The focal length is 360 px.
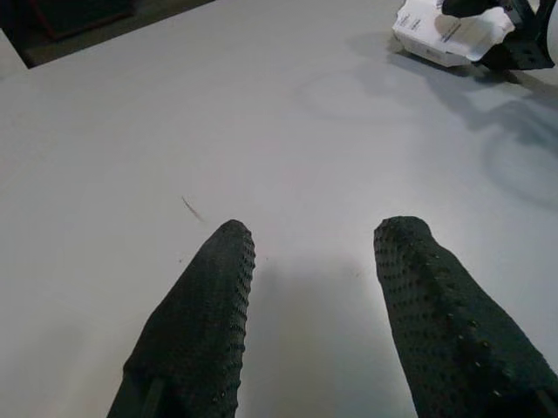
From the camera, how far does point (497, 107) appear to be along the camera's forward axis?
0.295 m

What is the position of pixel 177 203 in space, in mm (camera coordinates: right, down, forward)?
(-73, -4, 251)

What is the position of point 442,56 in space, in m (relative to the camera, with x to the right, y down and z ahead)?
(0.152, -0.144, 0.331)

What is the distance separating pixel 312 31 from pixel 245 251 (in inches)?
17.38

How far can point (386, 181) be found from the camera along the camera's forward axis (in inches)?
9.65

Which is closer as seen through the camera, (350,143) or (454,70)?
(350,143)

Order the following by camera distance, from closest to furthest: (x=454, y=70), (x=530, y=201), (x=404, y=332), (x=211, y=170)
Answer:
(x=404, y=332)
(x=530, y=201)
(x=211, y=170)
(x=454, y=70)

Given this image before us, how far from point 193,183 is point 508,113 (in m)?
0.259

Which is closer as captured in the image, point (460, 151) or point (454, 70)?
point (460, 151)

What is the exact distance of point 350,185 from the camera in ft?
0.808

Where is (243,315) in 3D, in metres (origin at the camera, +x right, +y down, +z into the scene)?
(-0.008, 0.024, 0.079)

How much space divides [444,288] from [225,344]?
0.041m

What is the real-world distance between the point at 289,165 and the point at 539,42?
214 mm

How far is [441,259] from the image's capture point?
0.238ft

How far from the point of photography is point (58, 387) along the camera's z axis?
0.169 meters

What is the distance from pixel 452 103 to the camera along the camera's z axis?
1.009 ft

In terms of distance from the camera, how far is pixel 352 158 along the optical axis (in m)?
0.266

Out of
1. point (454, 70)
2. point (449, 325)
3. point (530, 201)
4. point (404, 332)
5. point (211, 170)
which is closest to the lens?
point (449, 325)

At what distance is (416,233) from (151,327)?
0.194ft

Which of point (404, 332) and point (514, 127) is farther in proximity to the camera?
point (514, 127)

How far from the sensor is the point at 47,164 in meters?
0.307

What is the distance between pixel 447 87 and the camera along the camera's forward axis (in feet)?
1.068

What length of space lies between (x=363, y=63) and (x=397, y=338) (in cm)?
34.9
